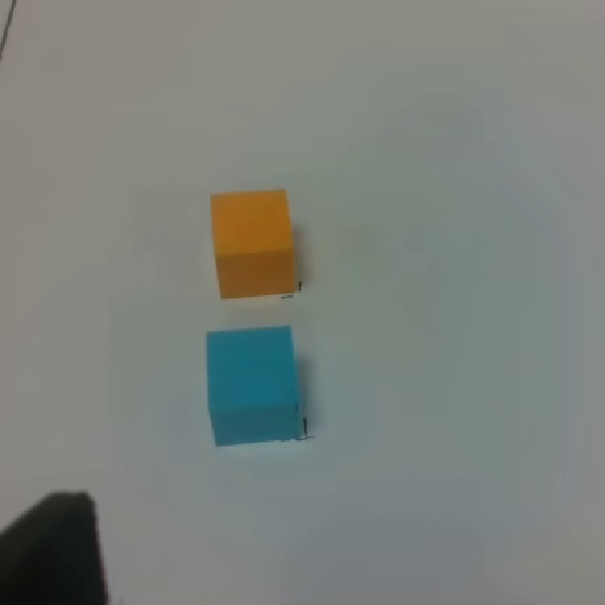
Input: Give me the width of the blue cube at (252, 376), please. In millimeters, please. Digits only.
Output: 39
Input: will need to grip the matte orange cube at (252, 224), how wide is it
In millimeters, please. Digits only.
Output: 38
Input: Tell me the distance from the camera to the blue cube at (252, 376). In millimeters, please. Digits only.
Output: 357
